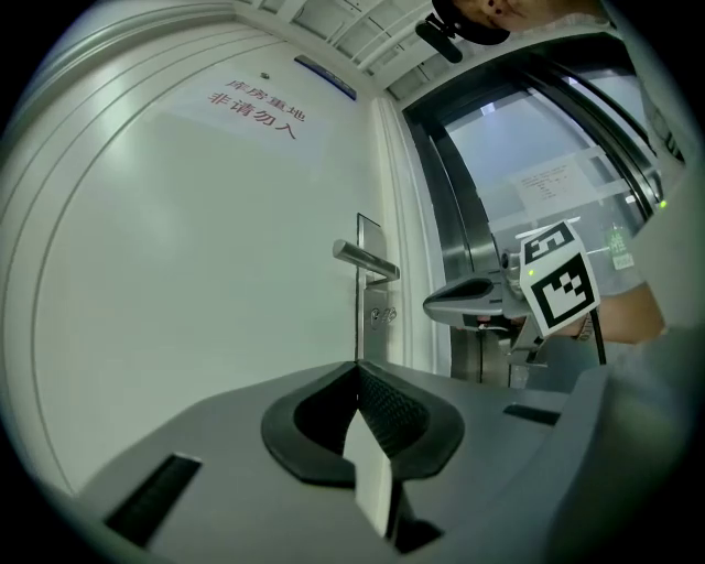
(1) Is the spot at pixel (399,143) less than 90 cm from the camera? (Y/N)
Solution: Y.
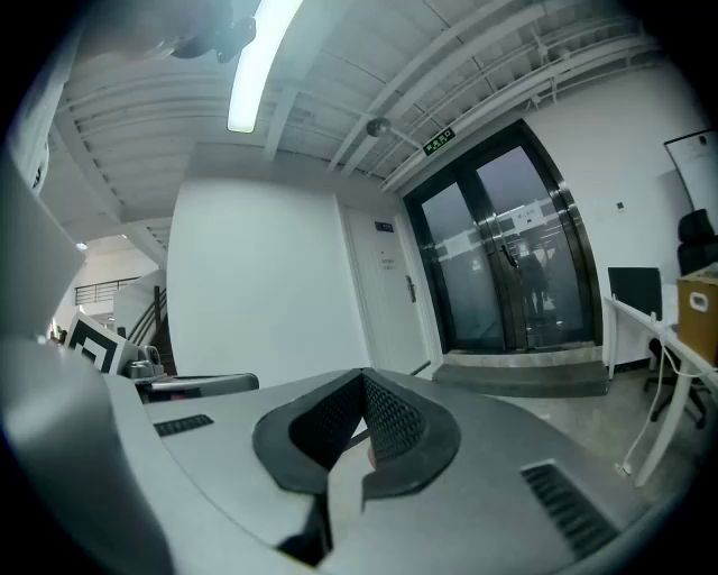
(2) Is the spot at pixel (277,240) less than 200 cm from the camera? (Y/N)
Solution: Y.
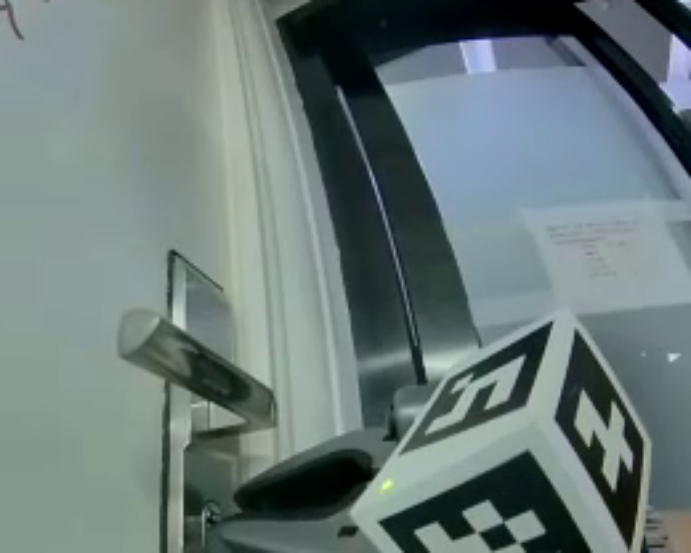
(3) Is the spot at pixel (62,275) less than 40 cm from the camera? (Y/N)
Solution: Y.
